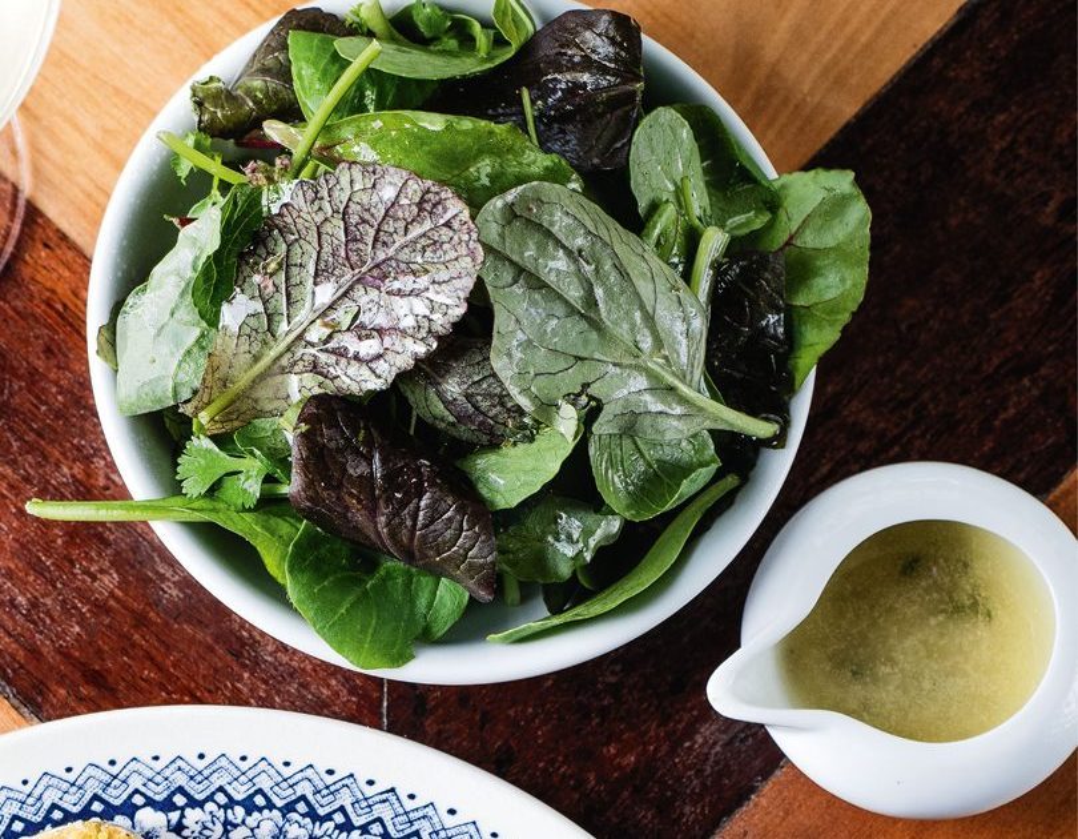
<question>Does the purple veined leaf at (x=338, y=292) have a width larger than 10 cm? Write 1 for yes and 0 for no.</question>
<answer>0</answer>
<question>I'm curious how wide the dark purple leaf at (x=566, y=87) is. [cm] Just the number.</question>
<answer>3.4</answer>
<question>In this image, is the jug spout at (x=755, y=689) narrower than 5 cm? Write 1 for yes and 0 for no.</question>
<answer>1</answer>
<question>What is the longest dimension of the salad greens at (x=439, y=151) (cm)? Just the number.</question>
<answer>6.7</answer>
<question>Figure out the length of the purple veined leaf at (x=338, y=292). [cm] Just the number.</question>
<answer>7.2</answer>
